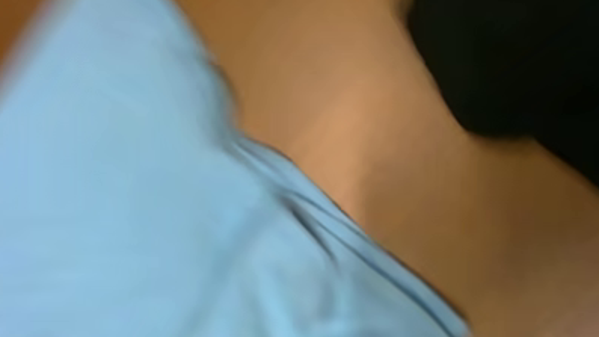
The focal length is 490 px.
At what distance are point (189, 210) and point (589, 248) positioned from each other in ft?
0.745

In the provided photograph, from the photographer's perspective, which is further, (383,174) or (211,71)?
(211,71)

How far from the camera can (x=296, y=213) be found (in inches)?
11.44

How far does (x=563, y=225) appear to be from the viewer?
0.841 ft

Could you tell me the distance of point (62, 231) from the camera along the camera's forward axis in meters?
0.333

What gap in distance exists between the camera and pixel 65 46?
324 millimetres

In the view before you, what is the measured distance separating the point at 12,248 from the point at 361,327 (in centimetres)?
25.3

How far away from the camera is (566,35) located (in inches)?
8.52

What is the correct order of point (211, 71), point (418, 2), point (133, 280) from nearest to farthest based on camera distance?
point (418, 2)
point (211, 71)
point (133, 280)

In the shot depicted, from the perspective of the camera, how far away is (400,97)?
0.274 m

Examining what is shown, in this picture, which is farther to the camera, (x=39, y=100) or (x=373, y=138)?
(x=39, y=100)

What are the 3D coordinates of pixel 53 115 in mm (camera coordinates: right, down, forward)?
(-167, -36, 330)

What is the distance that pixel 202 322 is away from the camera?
0.310 m

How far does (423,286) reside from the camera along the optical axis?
0.275m

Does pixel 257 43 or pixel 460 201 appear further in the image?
pixel 257 43

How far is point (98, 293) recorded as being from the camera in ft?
1.077

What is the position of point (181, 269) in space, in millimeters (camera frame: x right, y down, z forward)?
(-76, 65, 312)

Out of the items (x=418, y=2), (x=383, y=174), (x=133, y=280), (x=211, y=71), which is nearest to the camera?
(x=418, y=2)

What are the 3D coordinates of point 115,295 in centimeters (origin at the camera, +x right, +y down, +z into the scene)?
(-12.5, 8.6, 32.5)

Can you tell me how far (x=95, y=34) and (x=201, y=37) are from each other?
2.96 inches

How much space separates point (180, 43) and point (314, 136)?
0.337ft

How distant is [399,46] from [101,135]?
19.7 centimetres

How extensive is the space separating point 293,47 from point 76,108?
15.4 cm
